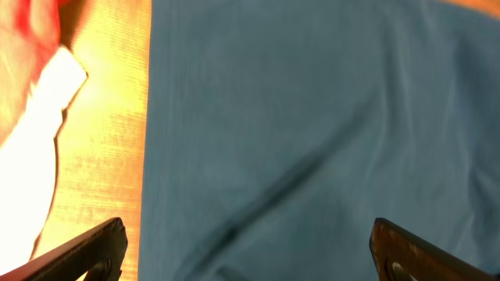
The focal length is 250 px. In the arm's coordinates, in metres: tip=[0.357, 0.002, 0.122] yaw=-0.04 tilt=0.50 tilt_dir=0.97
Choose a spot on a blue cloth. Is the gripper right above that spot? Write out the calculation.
Blue cloth: pixel (323, 106)
Spot straight below the gripper: (206, 173)
Error right in the picture ≈ 0.116 m
Error up in the picture ≈ 0.063 m
Picture right, in the arm's axes = (cos(yaw), sin(yaw)) = (cos(-0.04), sin(-0.04)) = (0.999, -0.040)
Picture up, in the arm's axes = (-sin(yaw), cos(yaw)) = (0.040, 0.999)
Move = error right * picture right + error up * picture up = 0.116 * (0.999, -0.040) + 0.063 * (0.040, 0.999) = (0.118, 0.058) m
Goal = tip + move = (0.357, 0.002) + (0.118, 0.058) = (0.475, 0.060) m
Length of the move = sqrt(0.118^2 + 0.058^2) = 0.131 m
Lined up (within 0.02 m)? 0.131 >= 0.02, so no
